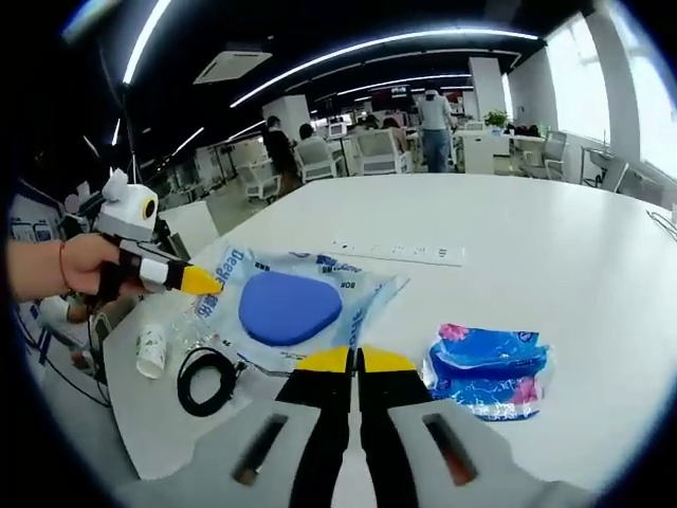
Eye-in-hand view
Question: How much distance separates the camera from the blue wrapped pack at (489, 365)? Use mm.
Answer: approximately 158 mm

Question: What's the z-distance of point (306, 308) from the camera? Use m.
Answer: approximately 0.182 m

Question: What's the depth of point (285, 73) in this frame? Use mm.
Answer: approximately 3357 mm

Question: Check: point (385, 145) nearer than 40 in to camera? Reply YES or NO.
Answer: NO

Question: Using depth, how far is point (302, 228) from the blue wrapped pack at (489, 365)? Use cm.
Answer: approximately 54.6 cm

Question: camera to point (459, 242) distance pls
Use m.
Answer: approximately 0.392 m

